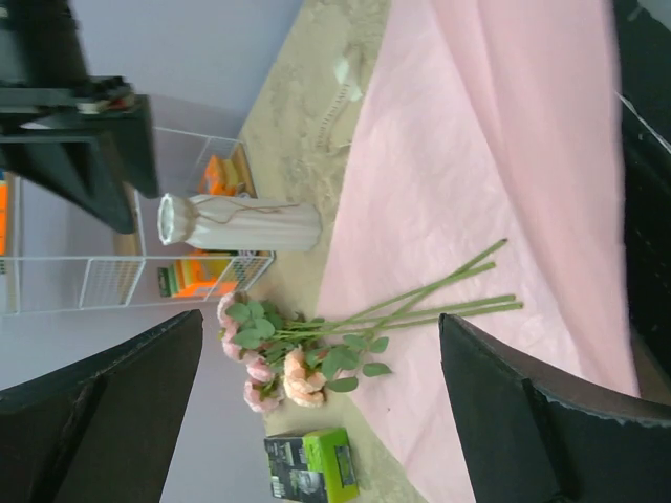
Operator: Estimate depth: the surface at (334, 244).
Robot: The camera is 25.6 in from the surface at (334, 244).
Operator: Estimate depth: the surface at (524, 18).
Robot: The camera is 15.9 in from the surface at (524, 18).
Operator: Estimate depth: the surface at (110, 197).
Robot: The camera is 11.0 in from the surface at (110, 197).
